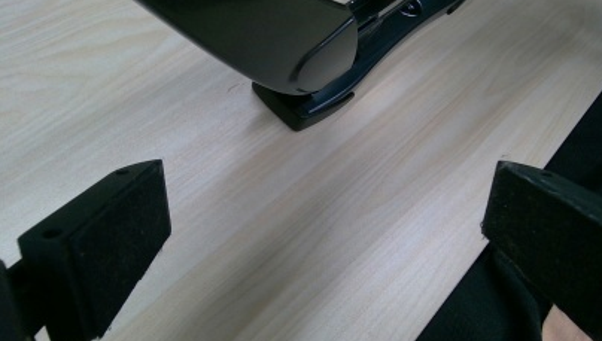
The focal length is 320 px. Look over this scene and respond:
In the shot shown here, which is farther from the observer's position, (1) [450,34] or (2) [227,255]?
(1) [450,34]

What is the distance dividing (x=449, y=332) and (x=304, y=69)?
17.4 cm

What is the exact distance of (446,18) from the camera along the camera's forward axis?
268 mm

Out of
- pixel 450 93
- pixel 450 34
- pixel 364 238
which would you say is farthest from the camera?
pixel 450 34

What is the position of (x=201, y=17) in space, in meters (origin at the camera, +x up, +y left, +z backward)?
(0.034, 0.022, -0.072)

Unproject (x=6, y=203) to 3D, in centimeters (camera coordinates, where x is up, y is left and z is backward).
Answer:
(-1.6, 14.5, -15.9)

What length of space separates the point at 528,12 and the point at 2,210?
41.2 centimetres

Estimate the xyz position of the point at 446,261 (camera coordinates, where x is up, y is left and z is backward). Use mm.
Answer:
(-54, -86, -190)

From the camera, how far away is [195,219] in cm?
17.3

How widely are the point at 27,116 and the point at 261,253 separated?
14.8cm

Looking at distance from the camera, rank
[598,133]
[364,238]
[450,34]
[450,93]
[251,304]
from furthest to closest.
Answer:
[598,133] → [450,34] → [450,93] → [364,238] → [251,304]

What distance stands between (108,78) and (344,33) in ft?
0.480

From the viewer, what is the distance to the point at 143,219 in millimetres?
83

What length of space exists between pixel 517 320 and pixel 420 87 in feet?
0.550

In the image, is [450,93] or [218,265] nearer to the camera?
[218,265]

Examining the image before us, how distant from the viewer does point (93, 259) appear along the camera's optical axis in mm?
63

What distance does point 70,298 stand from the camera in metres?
0.060

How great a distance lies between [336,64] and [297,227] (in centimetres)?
8.8

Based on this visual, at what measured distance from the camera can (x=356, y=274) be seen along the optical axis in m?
0.178

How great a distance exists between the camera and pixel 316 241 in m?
0.180

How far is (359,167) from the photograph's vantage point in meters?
0.202

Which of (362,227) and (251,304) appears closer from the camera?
(251,304)

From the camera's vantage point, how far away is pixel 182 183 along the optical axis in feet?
0.584
